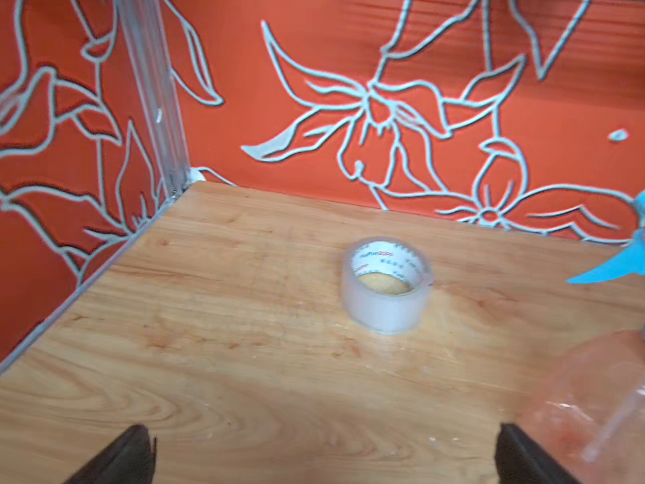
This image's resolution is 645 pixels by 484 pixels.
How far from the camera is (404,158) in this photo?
0.473 m

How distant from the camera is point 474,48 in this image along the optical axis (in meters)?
0.392

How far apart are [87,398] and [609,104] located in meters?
0.609

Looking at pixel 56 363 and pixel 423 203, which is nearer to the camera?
pixel 56 363

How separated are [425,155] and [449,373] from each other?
0.279 m

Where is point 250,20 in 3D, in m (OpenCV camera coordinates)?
(-0.084, -0.244, 0.405)

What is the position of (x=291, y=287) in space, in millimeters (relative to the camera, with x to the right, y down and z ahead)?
(-34, 48, 374)

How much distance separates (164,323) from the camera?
0.332 m

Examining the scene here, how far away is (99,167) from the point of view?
0.413m

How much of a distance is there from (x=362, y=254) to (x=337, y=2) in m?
0.264

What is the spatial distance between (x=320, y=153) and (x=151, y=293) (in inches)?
10.87

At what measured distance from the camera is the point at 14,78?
12.14 inches

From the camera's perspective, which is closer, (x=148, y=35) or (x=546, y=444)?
(x=546, y=444)

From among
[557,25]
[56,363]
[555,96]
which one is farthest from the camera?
[555,96]

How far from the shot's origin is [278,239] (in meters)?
0.438

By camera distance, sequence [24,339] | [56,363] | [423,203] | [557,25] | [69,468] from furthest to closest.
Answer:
[423,203], [557,25], [24,339], [56,363], [69,468]

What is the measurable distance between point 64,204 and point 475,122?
494 millimetres

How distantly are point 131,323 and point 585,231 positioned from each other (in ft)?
1.944

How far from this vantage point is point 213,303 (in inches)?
13.91

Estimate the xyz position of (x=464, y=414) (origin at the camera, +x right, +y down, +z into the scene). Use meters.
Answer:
(0.117, 0.133, 0.272)

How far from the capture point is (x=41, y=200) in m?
0.348

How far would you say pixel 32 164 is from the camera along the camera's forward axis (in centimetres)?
33.5
